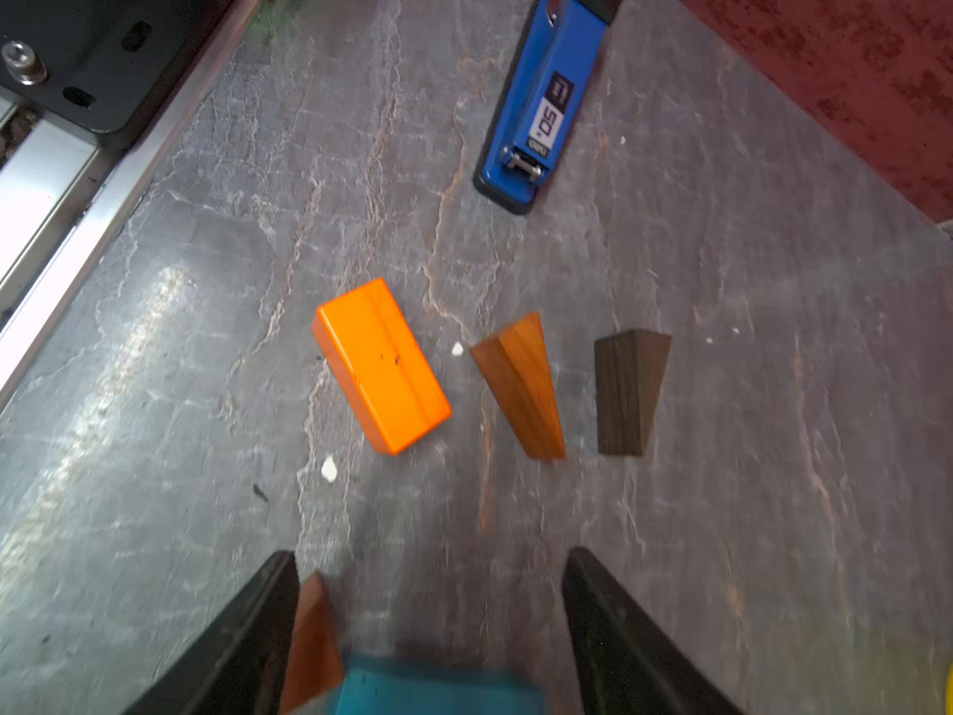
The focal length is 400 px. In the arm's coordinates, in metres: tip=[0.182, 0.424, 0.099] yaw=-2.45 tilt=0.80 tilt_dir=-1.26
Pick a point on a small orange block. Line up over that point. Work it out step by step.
Small orange block: at (361, 331)
Going straight down, the gripper lands at: (355, 529)
Error right in the image ≈ -0.009 m
Error up in the image ≈ 0.071 m
Image right, in the arm's axes = (cos(yaw), sin(yaw)) = (cos(-2.45), sin(-2.45)) = (-0.770, -0.638)
Image up, in the arm's axes = (-sin(yaw), cos(yaw)) = (0.638, -0.770)
Move = error right * image right + error up * image up = -0.009 * (-0.770, -0.638) + 0.071 * (0.638, -0.770) = (0.052, -0.049) m
New position = tip + move = (0.182, 0.424) + (0.052, -0.049) = (0.234, 0.375) m
Length of the move = sqrt(0.052^2 + (-0.049)^2) = 0.071 m
Already lined up (within 0.02 m)? 0.071 >= 0.02, so no
